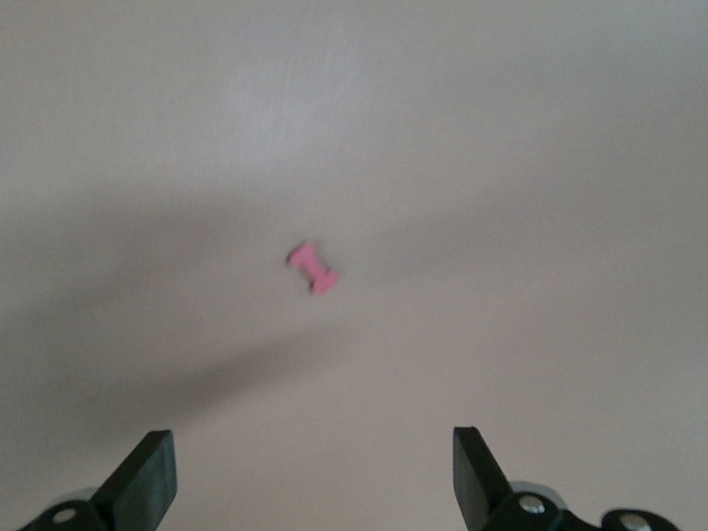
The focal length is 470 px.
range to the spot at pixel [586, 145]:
32.7 centimetres.
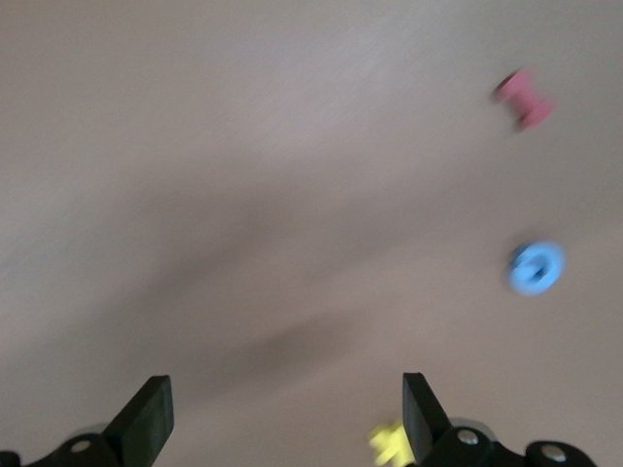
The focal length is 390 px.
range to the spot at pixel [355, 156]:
23.0 centimetres.
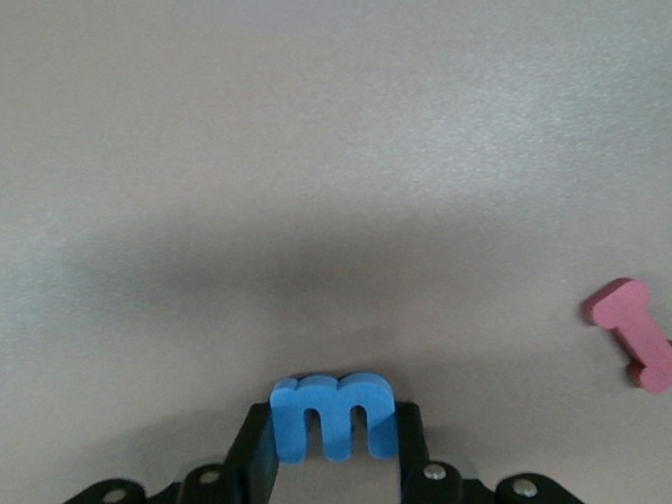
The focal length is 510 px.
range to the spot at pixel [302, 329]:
15.7 centimetres.
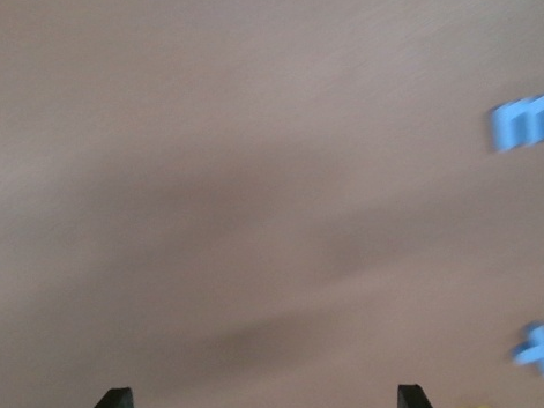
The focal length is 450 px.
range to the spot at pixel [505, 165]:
24.1 centimetres.
